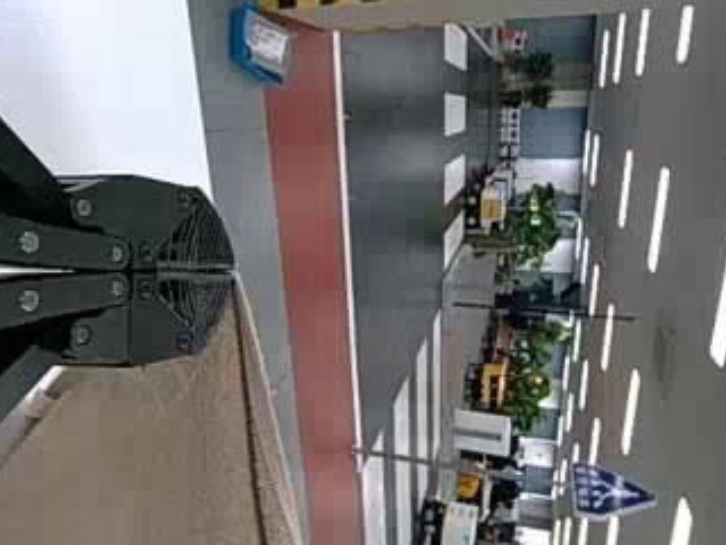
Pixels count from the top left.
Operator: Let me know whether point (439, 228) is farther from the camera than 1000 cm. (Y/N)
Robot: N
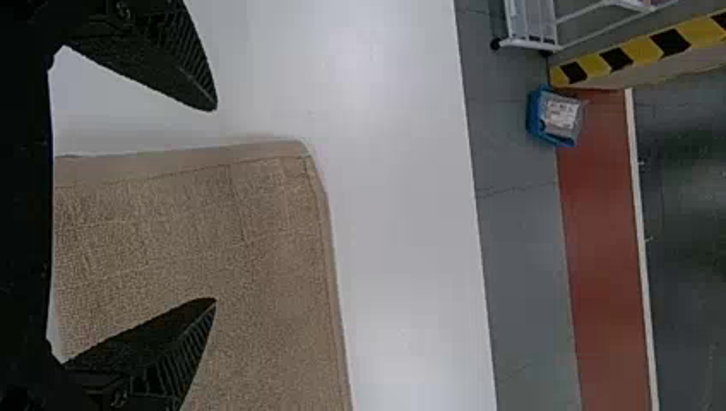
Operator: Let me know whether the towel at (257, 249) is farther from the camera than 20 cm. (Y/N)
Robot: Y
